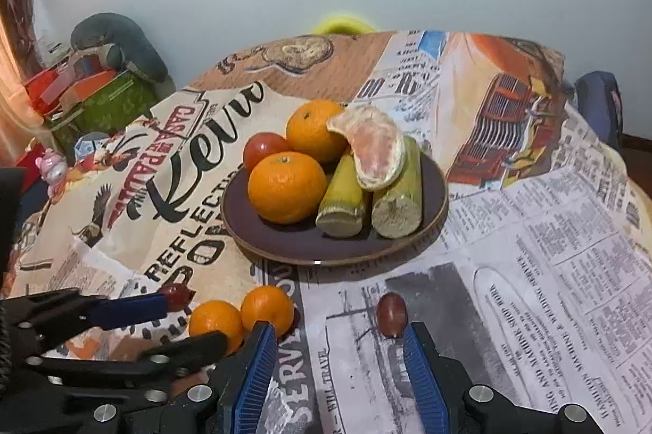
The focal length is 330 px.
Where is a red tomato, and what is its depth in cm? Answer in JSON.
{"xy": [262, 144], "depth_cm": 28.5}
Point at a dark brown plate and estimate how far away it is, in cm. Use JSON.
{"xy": [298, 243], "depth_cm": 24.5}
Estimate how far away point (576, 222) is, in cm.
22.2
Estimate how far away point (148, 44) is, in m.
1.136
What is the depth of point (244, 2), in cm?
104.1
